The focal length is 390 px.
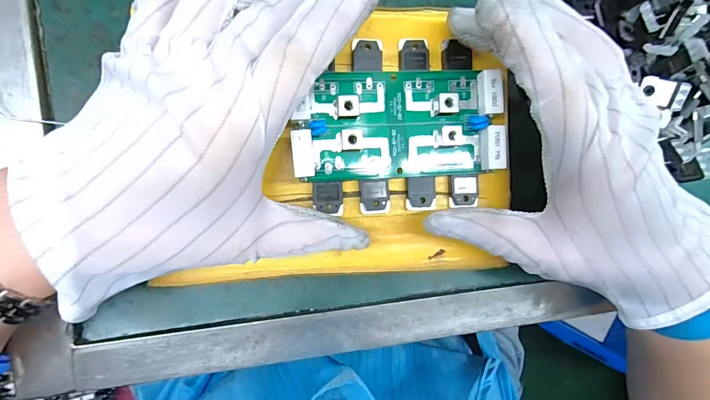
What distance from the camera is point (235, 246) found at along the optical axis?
159 millimetres

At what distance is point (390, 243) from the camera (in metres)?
0.208

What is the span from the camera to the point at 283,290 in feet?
0.710

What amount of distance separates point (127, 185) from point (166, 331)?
102 mm

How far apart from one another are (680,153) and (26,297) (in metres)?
0.336

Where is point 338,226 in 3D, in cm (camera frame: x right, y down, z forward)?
(-0.8, 1.2, 18.2)

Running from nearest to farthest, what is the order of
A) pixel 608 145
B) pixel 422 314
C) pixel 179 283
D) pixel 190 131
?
pixel 190 131 < pixel 608 145 < pixel 179 283 < pixel 422 314

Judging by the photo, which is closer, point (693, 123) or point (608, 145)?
point (608, 145)

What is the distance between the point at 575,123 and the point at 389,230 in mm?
98

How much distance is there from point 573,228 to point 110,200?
19.1 centimetres

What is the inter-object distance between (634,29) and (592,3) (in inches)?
1.10

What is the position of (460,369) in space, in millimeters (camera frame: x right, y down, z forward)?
(68, 109, 246)

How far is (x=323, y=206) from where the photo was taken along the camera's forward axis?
19.7cm

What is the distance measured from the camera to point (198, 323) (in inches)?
8.11

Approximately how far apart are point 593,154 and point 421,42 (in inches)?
3.89

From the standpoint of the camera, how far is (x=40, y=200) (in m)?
0.133

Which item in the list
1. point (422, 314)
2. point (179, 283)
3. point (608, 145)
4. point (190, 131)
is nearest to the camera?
point (190, 131)

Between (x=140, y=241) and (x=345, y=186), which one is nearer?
(x=140, y=241)

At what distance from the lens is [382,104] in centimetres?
19.7

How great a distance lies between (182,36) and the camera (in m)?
0.151

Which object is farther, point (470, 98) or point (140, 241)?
point (470, 98)

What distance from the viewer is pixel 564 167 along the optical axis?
6.76 inches

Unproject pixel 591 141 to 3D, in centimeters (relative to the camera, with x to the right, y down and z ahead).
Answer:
(9.9, -2.4, 16.4)
